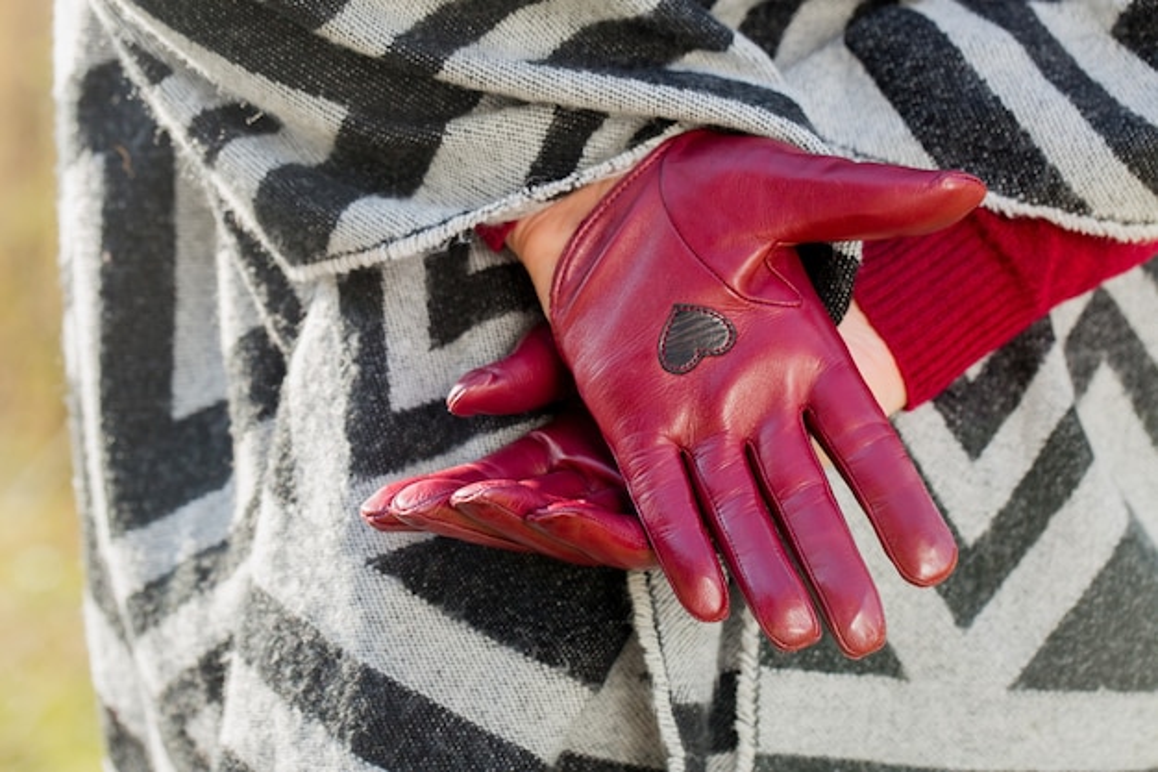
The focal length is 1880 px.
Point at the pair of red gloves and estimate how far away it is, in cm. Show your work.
Position in the image: (707, 393)
Endpoints: (613, 565), (840, 160)
Span in pixels = sqrt((840 - 613)^2 + (565 - 160)^2) = 464 px
Actual span: about 17.2 cm
Depth = focal length * actual span / span in pixels = 1880 * 17.2 / 464 = 69.7 cm
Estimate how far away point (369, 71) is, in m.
0.75
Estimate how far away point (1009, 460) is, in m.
0.81
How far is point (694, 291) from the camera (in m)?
0.71
